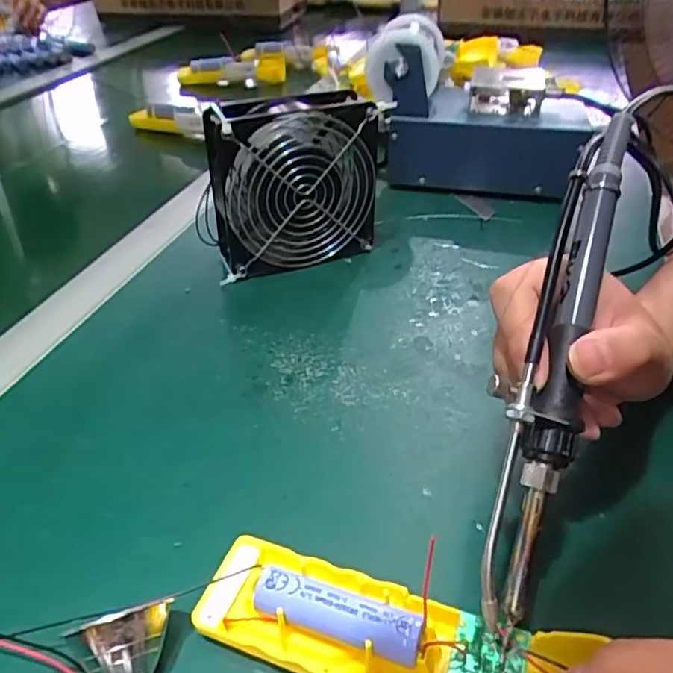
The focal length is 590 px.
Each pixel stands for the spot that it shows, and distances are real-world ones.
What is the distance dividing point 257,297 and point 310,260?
2.31 inches

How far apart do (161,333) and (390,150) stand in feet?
0.93

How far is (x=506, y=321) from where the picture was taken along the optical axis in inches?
8.92

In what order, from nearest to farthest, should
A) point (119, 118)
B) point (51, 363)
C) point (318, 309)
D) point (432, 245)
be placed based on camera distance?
point (51, 363)
point (318, 309)
point (432, 245)
point (119, 118)

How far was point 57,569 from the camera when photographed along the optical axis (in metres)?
0.27

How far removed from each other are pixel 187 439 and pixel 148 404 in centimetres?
3.9

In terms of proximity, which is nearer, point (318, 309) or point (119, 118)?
point (318, 309)

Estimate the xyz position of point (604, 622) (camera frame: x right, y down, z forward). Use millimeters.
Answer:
(113, 121, 249)

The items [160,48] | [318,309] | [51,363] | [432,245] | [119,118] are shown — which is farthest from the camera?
[160,48]

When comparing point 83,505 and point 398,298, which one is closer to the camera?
point 83,505

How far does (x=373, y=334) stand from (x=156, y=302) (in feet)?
0.52

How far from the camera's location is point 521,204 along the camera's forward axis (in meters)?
0.54

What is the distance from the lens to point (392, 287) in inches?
17.60

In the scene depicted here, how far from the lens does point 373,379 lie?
36.6cm

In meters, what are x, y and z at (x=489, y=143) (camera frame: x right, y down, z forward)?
(0.138, -0.174, 0.530)

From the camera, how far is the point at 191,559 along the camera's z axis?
0.27m

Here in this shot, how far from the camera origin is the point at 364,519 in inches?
11.52

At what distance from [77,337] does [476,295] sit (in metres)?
0.28

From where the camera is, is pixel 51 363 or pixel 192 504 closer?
pixel 192 504

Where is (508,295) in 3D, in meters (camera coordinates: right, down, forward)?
(0.067, -0.016, 0.230)

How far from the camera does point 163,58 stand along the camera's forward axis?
1.08m

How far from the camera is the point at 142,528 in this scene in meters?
0.29

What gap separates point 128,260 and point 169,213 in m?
0.08
